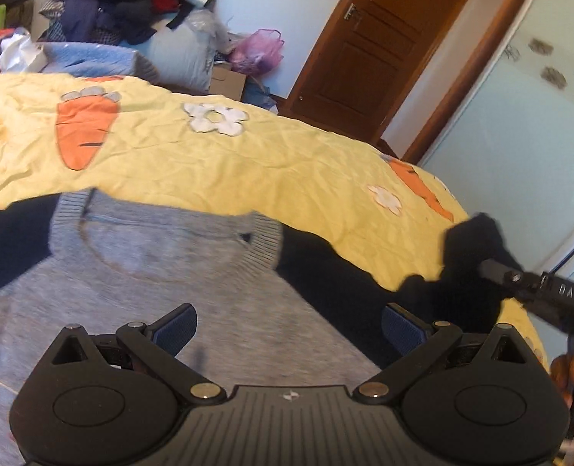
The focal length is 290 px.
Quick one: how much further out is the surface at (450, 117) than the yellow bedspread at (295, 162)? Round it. 26 inches.
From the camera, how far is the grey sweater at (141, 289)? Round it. 7 inches.
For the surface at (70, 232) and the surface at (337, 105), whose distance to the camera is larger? The surface at (337, 105).
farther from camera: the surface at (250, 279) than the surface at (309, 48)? No.
